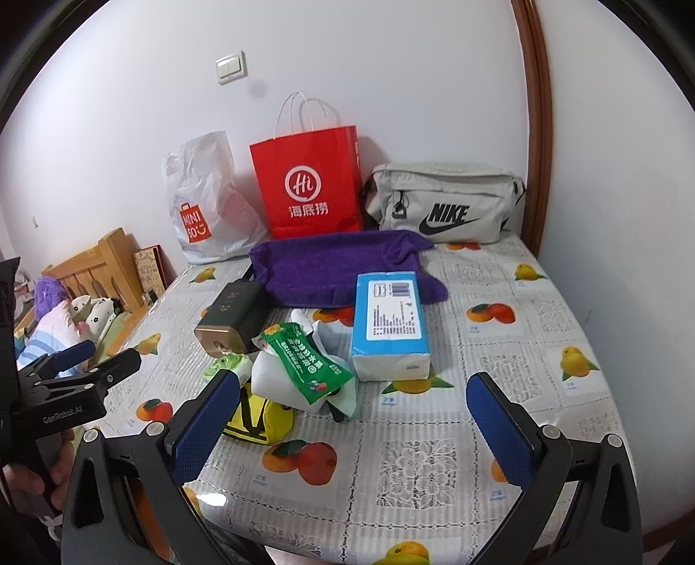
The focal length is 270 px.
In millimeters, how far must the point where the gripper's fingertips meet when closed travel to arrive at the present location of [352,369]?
221

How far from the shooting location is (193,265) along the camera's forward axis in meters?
0.657

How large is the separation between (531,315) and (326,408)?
35.0 cm

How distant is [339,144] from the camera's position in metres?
0.500

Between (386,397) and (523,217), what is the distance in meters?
0.689

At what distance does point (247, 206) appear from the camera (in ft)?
1.985

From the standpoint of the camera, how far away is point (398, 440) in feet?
0.831

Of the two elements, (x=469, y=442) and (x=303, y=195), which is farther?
(x=303, y=195)

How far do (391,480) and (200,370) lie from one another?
12.47 inches

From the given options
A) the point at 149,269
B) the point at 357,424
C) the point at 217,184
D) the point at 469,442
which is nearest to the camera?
the point at 469,442

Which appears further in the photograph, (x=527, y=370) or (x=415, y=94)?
(x=415, y=94)

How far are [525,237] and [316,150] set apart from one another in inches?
25.13

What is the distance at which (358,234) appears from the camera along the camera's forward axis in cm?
58.8

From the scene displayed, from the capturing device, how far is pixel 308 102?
21.34 inches

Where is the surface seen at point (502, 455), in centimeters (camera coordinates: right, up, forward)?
(5.1, -5.5, 6.9)

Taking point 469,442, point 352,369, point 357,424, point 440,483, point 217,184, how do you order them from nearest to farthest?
point 440,483, point 469,442, point 357,424, point 352,369, point 217,184

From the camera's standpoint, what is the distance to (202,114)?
1.799 feet

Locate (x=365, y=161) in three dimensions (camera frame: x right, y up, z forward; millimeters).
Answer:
(33, 349, 631)

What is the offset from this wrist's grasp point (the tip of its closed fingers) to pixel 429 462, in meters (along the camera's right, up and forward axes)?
(0.076, -0.132, 0.097)

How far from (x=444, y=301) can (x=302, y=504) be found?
362 millimetres

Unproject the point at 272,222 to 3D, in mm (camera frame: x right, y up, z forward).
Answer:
(-203, 185, 634)

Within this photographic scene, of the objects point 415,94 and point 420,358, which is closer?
point 420,358

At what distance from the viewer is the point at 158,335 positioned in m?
0.432

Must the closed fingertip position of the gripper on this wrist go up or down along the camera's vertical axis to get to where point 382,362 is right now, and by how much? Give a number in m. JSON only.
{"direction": "down", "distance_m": 0.039}

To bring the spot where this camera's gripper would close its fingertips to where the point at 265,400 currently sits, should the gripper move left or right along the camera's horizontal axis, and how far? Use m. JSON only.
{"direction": "left", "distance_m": 0.106}

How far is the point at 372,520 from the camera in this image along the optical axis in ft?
0.610

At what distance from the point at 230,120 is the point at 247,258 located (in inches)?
15.88
